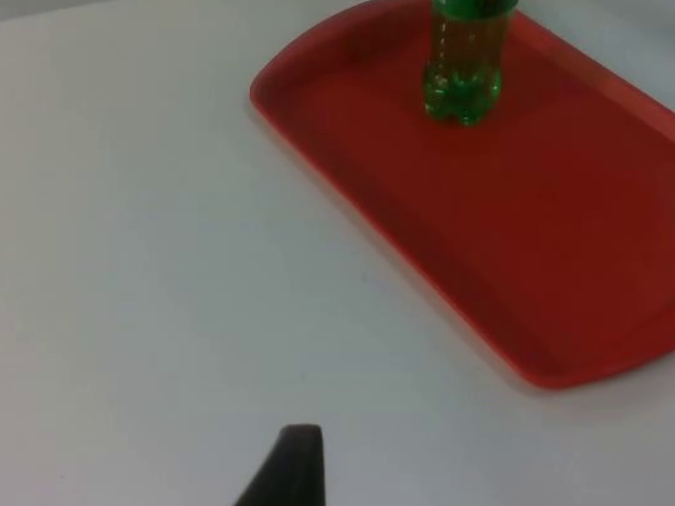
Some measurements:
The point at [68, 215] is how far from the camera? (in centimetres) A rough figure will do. 54 centimeters.
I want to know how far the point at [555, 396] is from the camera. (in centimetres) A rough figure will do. 45 centimeters.
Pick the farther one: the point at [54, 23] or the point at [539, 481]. The point at [54, 23].
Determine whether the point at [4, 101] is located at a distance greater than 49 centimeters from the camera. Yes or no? Yes.
